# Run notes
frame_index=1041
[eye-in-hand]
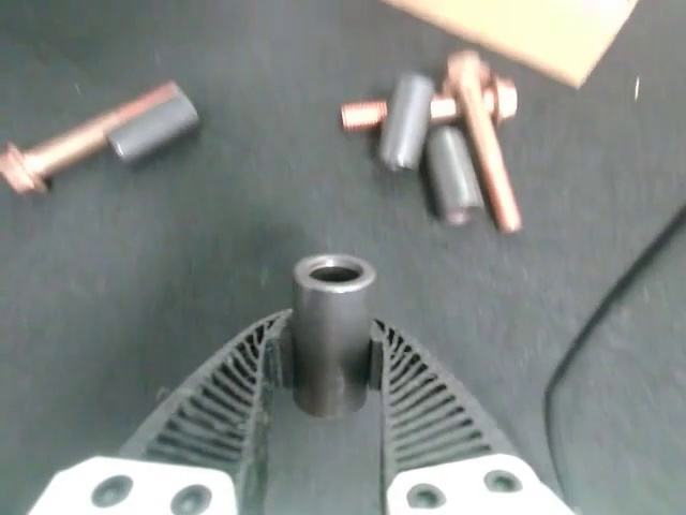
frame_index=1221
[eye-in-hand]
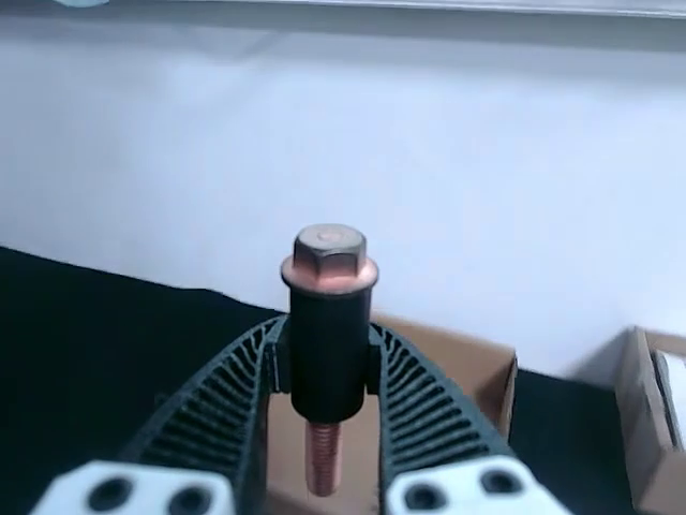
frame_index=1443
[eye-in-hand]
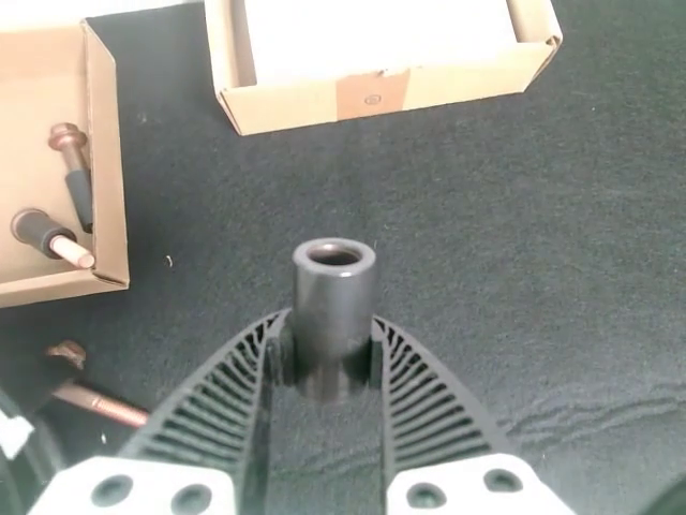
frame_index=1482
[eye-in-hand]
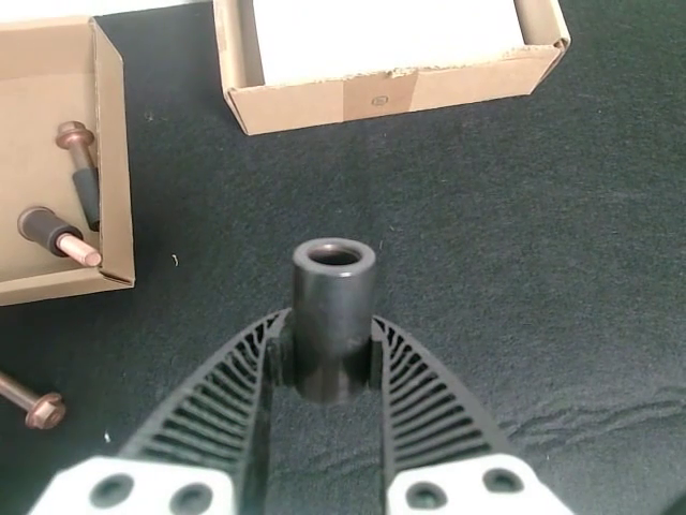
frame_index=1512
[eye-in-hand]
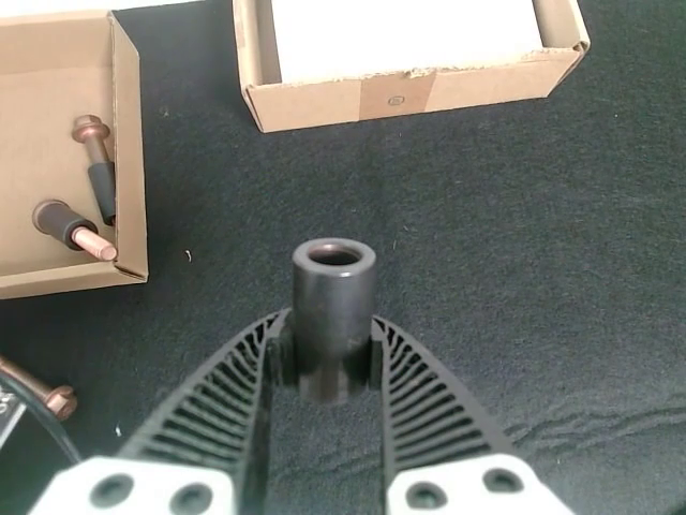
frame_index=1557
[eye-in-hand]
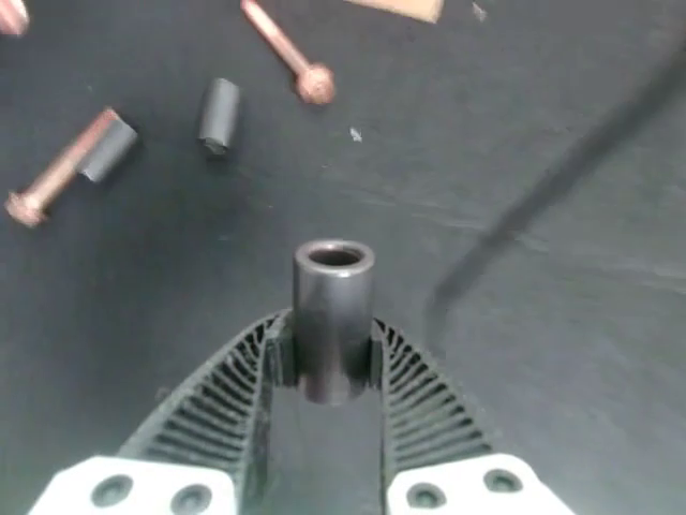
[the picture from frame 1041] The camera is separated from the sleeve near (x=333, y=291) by 10.3 cm.
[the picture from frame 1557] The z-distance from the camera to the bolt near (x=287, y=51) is 26.9 cm.
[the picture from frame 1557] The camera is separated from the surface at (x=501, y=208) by 25.7 cm.
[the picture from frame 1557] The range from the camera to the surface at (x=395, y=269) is 25.2 cm.
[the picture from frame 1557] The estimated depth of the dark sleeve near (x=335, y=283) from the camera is 10.8 cm.
